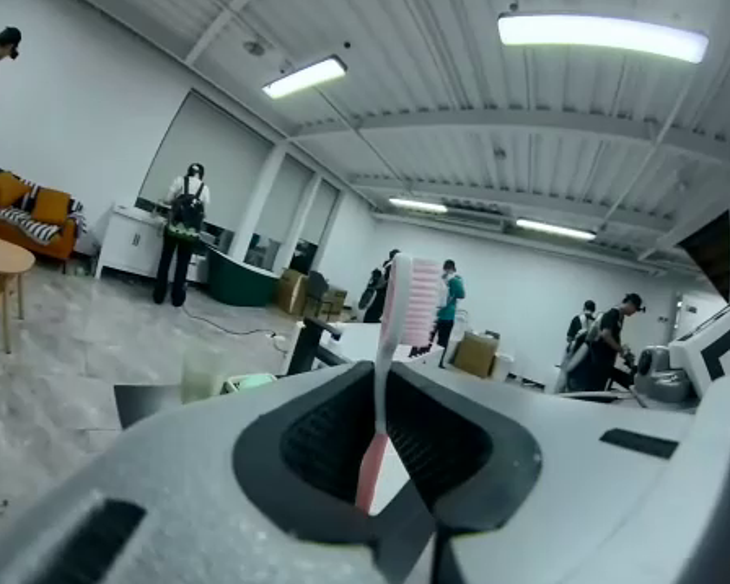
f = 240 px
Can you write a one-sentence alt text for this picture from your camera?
A gripper holds a pink and white toothbrush upright in a large white room where several people stand in the background.
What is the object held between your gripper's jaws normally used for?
Brushing teeth
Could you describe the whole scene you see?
You are looking past a gripper into a large, bright room with white walls, a ribbed ceiling and long ceiling lights. Several people are standing around the room, one of them with a dark backpack facing a white cabinet by the windows. There is an orange sofa with cushions on the left, and cardboard boxes sit further back.
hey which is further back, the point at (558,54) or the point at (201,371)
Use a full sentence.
Of the point at (558,54) and the point at (201,371), the one farther from the camera is the point at (558,54).
